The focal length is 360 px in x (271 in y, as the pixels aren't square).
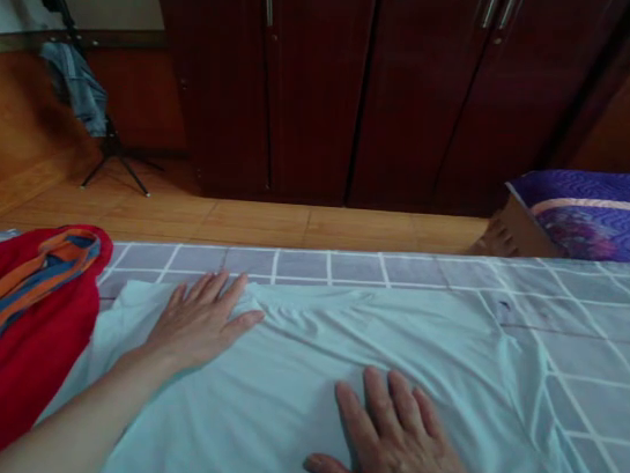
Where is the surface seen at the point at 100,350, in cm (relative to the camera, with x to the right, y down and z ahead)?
(-21.9, 15.2, 37.9)

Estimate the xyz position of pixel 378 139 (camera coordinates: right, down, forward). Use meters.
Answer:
(0.263, -0.531, 1.456)

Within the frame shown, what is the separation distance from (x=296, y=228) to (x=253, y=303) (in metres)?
1.217

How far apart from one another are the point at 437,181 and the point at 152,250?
139.0 cm

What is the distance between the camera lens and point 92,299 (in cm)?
44.0

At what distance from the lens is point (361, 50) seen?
3.845 feet

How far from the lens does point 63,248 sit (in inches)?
18.75

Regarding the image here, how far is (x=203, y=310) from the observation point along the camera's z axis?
401 mm

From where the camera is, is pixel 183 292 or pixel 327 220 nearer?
pixel 183 292

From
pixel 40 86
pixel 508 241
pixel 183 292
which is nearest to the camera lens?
pixel 183 292

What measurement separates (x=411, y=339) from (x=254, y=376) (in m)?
0.166

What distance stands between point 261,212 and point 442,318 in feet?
4.616

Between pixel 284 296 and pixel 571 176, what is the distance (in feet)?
3.683

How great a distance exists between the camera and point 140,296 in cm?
44.0

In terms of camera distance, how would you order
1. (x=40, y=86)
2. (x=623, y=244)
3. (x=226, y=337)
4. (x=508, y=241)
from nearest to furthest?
(x=226, y=337) → (x=623, y=244) → (x=508, y=241) → (x=40, y=86)

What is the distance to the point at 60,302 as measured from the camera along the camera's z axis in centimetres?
42.5

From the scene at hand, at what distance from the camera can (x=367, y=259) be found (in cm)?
51.7

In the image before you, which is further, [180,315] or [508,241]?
[508,241]

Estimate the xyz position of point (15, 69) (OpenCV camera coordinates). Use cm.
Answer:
(-133.7, -97.6, 138.9)

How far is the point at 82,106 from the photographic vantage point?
1.389m

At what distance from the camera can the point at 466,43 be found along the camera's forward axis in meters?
1.108

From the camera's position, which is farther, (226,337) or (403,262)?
(403,262)

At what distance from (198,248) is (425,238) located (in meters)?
1.244
